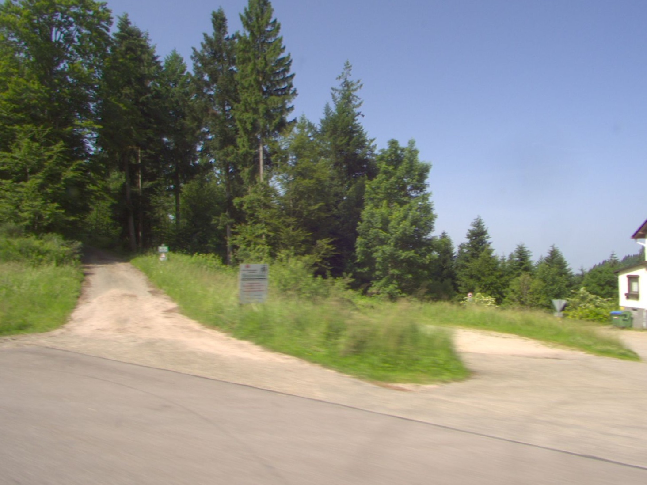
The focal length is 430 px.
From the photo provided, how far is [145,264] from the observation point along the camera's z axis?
27955 millimetres

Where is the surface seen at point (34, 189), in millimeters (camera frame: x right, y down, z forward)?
(-19222, -3377, 29848)

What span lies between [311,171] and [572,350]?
22141mm

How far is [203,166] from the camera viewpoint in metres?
44.9

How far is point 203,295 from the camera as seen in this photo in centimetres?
1604

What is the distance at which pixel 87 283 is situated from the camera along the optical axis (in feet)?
72.5

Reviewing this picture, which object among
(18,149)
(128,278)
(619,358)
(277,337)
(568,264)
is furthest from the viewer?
(568,264)

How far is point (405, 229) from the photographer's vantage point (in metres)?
32.7

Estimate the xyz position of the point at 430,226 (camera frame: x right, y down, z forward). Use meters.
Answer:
(8.81, -1.24, 35.47)

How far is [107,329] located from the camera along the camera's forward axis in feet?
36.3

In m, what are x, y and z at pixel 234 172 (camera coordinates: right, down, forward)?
(-8.52, -6.47, 42.66)

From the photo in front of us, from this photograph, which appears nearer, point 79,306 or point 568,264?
point 79,306

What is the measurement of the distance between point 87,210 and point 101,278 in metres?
15.4

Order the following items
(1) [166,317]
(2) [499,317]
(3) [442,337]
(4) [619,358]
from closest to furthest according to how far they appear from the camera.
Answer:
(3) [442,337], (1) [166,317], (4) [619,358], (2) [499,317]

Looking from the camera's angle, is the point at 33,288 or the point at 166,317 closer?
the point at 166,317

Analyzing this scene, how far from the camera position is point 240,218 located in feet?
146

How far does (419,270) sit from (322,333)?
25829 mm

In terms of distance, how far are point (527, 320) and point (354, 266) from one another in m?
15.2

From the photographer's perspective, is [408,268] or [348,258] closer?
[408,268]

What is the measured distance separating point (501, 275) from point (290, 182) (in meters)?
40.4

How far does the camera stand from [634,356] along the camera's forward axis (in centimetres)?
1850

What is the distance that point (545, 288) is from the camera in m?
56.1

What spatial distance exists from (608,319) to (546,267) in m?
17.4
